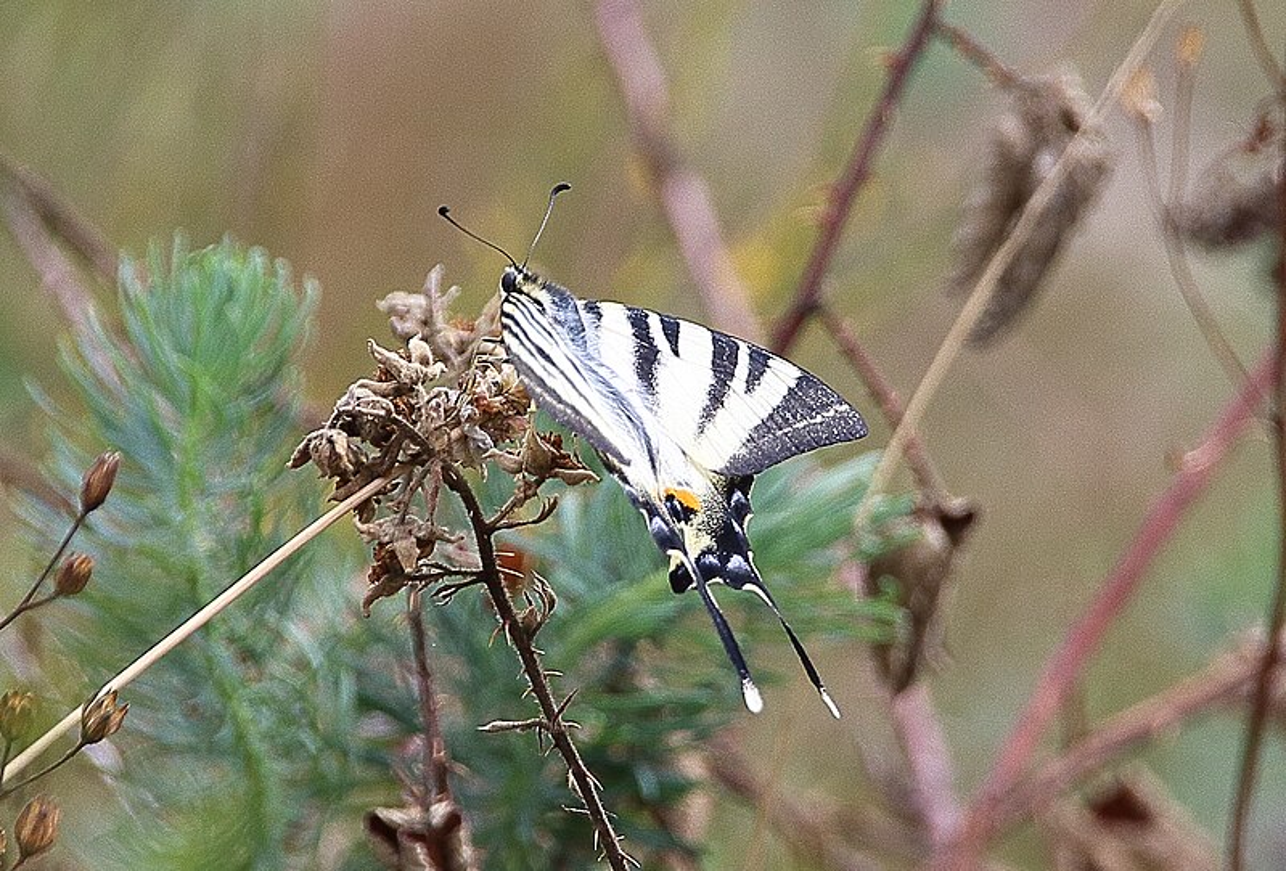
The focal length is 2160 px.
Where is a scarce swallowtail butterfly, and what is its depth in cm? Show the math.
Position in the image: (671, 426)
Opposite edges: (444, 209), (835, 715)
Size in pixels = sqrt((835 - 444)**2 + (715 - 209)**2) = 639 px
True size ~ 6.7 cm
Depth = focal length * true size / size in pixels = 2160 * 6.7 / 639 = 22.6 cm
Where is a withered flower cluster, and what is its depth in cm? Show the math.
Position in the image: (434, 437)
Opposite edges: (396, 592), (457, 290)
Size in pixels = sqrt((457 - 396)**2 + (592 - 290)**2) = 308 px
True size ~ 2.9 cm
Depth = focal length * true size / size in pixels = 2160 * 2.9 / 308 = 20.3 cm
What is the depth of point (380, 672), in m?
0.25
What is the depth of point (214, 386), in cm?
23.0
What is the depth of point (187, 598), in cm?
23.6
